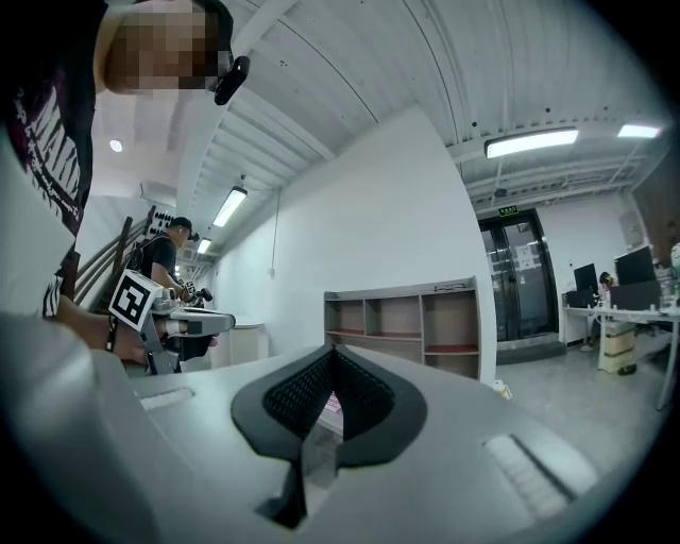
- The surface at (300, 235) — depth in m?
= 1.596
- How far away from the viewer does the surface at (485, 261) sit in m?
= 0.620
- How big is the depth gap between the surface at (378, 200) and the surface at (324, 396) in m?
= 0.972
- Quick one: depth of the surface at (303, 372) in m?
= 0.077
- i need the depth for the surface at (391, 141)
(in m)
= 1.057
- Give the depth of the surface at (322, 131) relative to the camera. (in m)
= 1.317
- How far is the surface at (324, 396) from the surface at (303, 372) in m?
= 0.035
